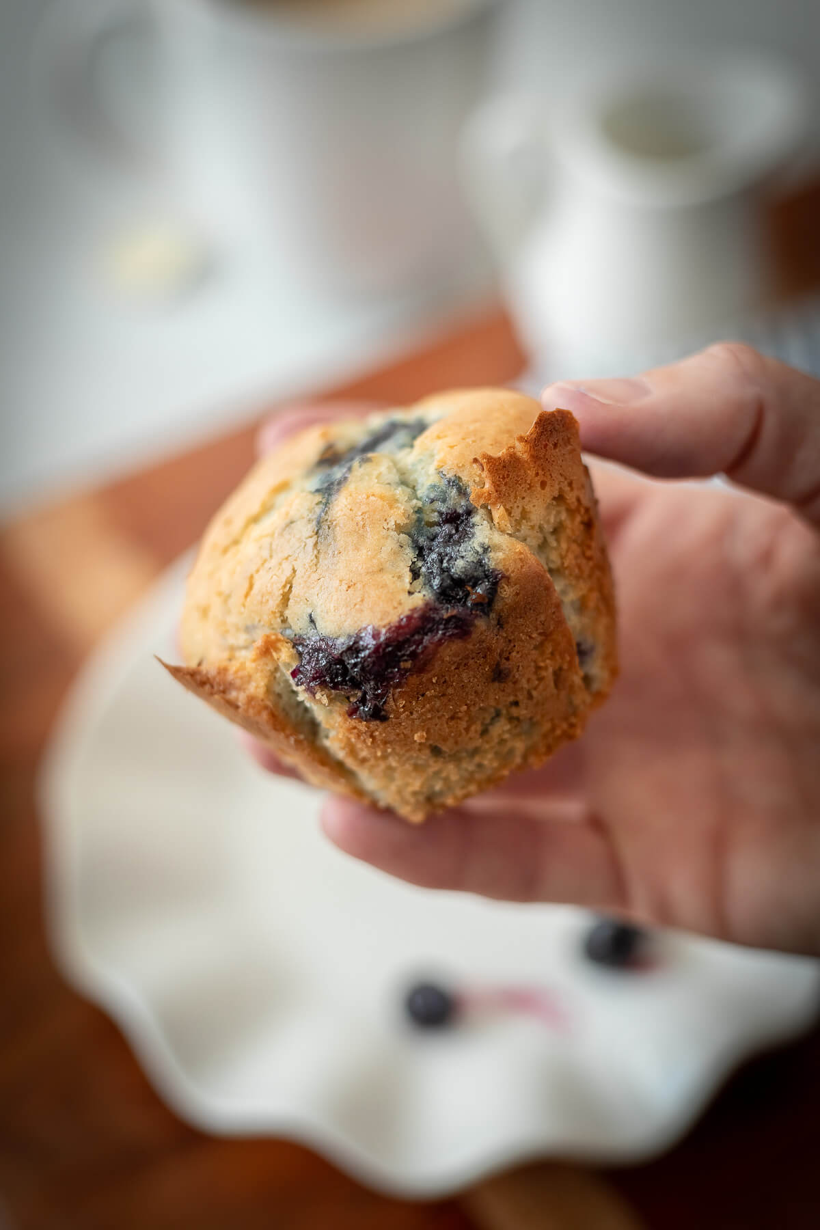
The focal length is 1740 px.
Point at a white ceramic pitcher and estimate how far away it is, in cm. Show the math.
Pixel: (633, 204)
Opposite edges: (508, 298), (798, 81)
Apparent span = √((798 − 508)² + (298 − 81)²) = 362 px
Real span ≈ 9.5 cm
Depth = focal length × real span ÷ apparent span = 1740 × 9.5 ÷ 362 = 45.7 cm
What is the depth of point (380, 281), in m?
0.532
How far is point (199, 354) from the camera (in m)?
0.541
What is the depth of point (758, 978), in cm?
35.0
